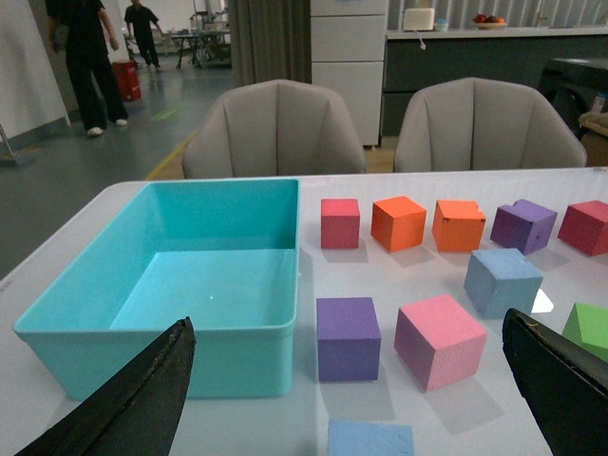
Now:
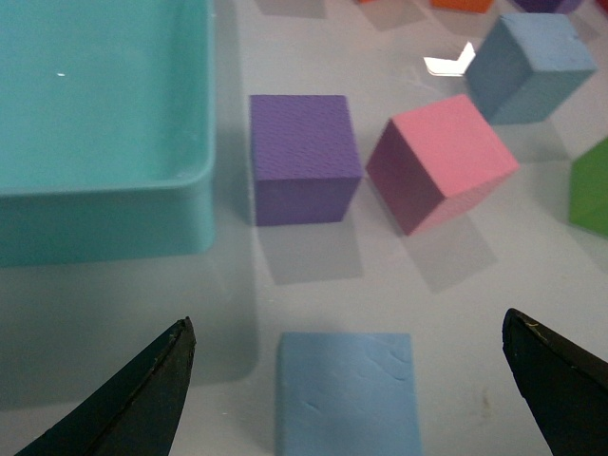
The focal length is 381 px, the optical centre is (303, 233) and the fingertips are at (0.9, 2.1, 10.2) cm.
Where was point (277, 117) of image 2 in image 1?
[331, 308]
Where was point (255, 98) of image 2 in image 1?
[319, 300]
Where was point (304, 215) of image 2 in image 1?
[350, 372]
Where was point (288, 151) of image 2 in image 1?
[336, 325]
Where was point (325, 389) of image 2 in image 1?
[354, 454]
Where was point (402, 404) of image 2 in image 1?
out of view
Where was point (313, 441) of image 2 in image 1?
out of view
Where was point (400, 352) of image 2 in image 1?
[404, 437]
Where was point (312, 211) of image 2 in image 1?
[355, 368]
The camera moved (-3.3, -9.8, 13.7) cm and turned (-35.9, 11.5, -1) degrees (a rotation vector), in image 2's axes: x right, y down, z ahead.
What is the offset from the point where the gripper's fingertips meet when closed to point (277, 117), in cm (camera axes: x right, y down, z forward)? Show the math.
In image 1: (331, 308)
Lens distortion: small
With the camera's turn undone = (331, 308) rotated by (35.9, -11.5, 1) degrees = (251, 56)
Parallax in y = 56 - 117 = -61 px
Pixels from centre = 56 - 233 = -177 px
Depth = (focal length * move down - pixels from centre * move ahead) / parallax = (381 * (-9.8) - (-177) * 13.7) / (-61) = (-3733.8 - (-2424.9)) / (-61) = -1308.9 / (-61) = 21.5 cm
Right of the camera = (x - centre x) * depth / focal length = (277 - 303) * 21.5 / 381 = -1.5 cm
Down from the camera = (y - centre y) * depth / focal length = (117 - 233) * 21.5 / 381 = -6.5 cm
From the fingertips = (right, down, depth) - fingertips = (-1.5, -6.5, 21.5) - (0.9, 2.1, 10.2) = (-2.4, -8.6, 11.3) cm
Would closing now pinch that exact spot? no
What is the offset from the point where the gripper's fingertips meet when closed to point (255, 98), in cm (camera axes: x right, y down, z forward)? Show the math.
In image 1: (319, 300)
Lens distortion: small
With the camera's turn undone = (319, 300) rotated by (35.9, -11.5, 1) degrees = (238, 46)
Parallax in y = 46 - 98 = -52 px
Pixels from centre = 46 - 233 = -187 px
Depth = (focal length * move down - pixels from centre * move ahead) / parallax = (381 * (-9.8) - (-187) * 13.7) / (-52) = (-3733.8 - (-2561.9)) / (-52) = -1171.9 / (-52) = 22.5 cm
Right of the camera = (x - centre x) * depth / focal length = (255 - 303) * 22.5 / 381 = -2.8 cm
Down from the camera = (y - centre y) * depth / focal length = (98 - 233) * 22.5 / 381 = -8.0 cm
From the fingertips = (right, down, depth) - fingertips = (-2.8, -8.0, 22.5) - (0.9, 2.1, 10.2) = (-3.7, -10.1, 12.3) cm
Would closing now pinch that exact spot? no
